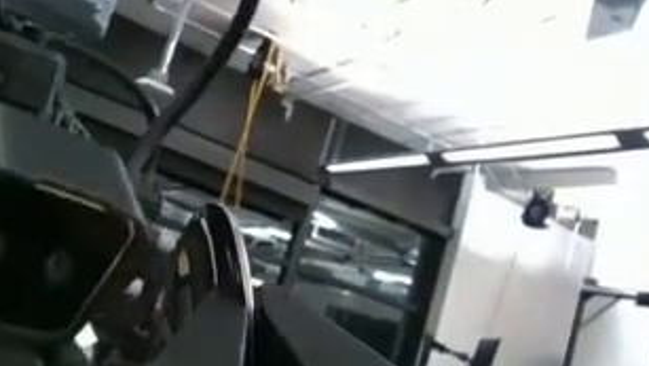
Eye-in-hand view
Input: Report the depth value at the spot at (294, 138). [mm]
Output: Looks like 5397 millimetres.
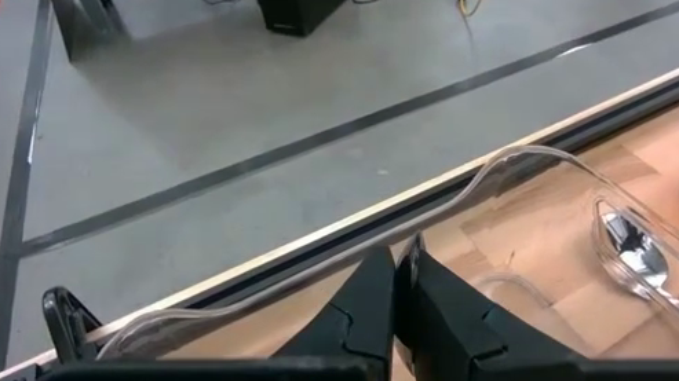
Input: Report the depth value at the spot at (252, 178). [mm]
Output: Looks like 1634 millimetres.
